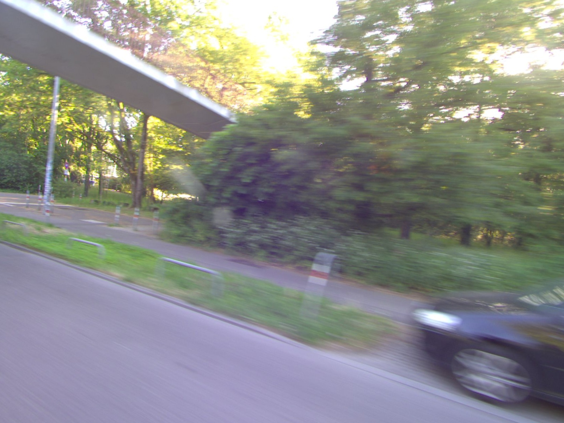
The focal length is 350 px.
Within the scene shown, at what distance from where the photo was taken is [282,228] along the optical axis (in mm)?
9931

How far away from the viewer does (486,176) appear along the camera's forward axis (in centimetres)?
849

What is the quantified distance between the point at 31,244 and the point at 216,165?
5.48 meters

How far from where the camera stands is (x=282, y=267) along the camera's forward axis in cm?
996

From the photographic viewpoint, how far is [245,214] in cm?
1126

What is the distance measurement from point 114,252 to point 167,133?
16946 mm

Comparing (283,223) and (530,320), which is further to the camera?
(283,223)

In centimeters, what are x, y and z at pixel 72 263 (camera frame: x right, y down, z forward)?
(-453, 108, 727)

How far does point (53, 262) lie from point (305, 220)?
622 centimetres

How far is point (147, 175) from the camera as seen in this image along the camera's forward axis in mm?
31321

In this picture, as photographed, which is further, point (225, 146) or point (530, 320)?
point (225, 146)

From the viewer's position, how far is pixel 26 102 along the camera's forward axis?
2066 cm

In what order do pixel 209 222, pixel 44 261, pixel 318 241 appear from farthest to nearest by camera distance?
1. pixel 209 222
2. pixel 318 241
3. pixel 44 261

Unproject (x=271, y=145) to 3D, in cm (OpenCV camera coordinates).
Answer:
(-34, -201, 1117)

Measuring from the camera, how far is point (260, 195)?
993 centimetres

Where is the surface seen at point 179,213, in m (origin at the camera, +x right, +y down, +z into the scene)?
(-4.07, 0.06, 13.64)

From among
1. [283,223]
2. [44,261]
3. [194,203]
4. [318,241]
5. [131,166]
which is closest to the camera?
[44,261]

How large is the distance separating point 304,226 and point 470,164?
4241 mm

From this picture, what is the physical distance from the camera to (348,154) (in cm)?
816

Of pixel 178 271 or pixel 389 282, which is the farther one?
pixel 389 282

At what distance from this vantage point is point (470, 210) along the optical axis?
26.1 feet

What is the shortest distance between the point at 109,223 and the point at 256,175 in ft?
31.8

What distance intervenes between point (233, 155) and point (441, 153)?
591 centimetres
